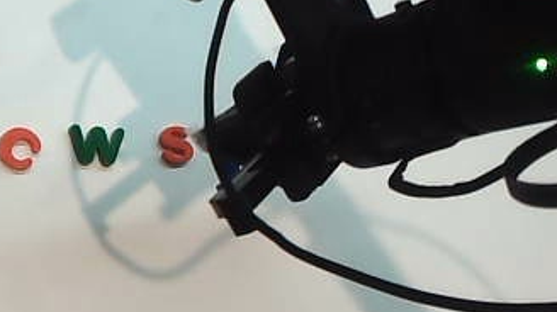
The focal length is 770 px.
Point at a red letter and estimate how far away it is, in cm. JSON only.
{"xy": [16, 136], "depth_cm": 44.0}
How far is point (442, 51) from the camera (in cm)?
27.3
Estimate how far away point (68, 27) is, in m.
0.470
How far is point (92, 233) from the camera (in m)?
0.450
